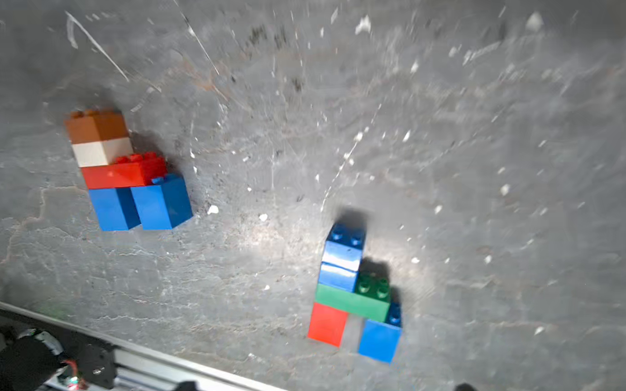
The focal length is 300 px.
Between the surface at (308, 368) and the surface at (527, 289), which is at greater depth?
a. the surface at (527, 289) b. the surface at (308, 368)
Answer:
b
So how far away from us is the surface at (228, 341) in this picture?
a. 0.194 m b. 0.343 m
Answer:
b
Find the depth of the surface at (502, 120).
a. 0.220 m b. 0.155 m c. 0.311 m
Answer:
a
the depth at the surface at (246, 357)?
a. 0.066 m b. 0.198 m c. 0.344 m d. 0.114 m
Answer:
c
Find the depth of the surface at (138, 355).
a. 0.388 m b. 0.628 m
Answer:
a
